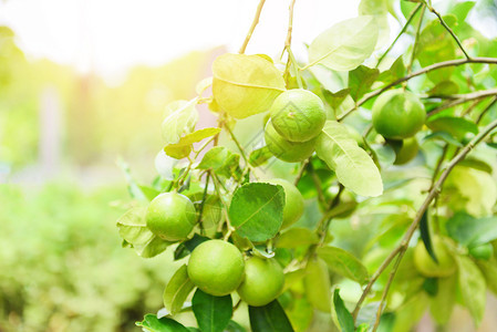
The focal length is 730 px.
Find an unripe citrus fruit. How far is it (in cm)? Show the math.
Position in the image: (216, 267)
Opposite edges: (192, 252), (239, 282)
Size in pixels = √((239 − 192)² + (282 − 252)²) = 56 px
Physical size ≈ 4.6 cm
Distance = focal length × physical size / size in pixels = 730 × 4.6 / 56 = 60.0 cm
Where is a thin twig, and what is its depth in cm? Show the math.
Position in the image: (401, 32)
Opposite edges: (375, 66), (422, 3)
Size in pixels = √((422 − 375)² + (66 − 3)²) = 79 px
Physical size ≈ 7.1 cm
Distance = focal length × physical size / size in pixels = 730 × 7.1 / 79 = 65.6 cm
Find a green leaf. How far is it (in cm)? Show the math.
Position in the image: (349, 161)
Opposite edges: (323, 127), (376, 195)
Size in pixels = √((376 − 323)² + (195 − 127)²) = 86 px
Physical size ≈ 7.1 cm
Distance = focal length × physical size / size in pixels = 730 × 7.1 / 86 = 60.3 cm
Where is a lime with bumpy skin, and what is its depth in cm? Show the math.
Position in the image: (298, 115)
Opposite edges: (271, 106), (324, 122)
Size in pixels = √((324 − 271)² + (122 − 106)²) = 55 px
Physical size ≈ 4.3 cm
Distance = focal length × physical size / size in pixels = 730 × 4.3 / 55 = 57.1 cm
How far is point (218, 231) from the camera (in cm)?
65.7
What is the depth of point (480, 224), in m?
0.819
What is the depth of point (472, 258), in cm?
84.5
